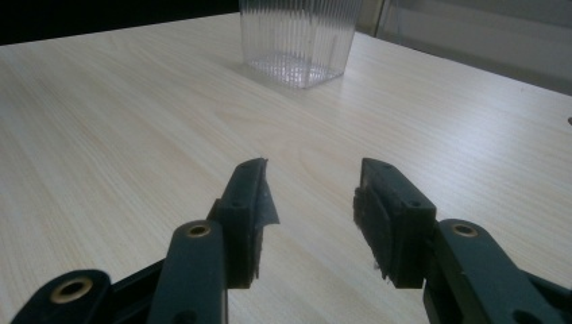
> What distance separates the surface at (x=51, y=49) from the surface at (x=80, y=143)? (in centimeters)
21.6
> From the camera's point of view, which is nearer: the surface at (x=80, y=143) or the surface at (x=563, y=97)?
surface at (x=80, y=143)
> What's the range from the camera to the surface at (x=108, y=70)? (in centimeters)
31.4
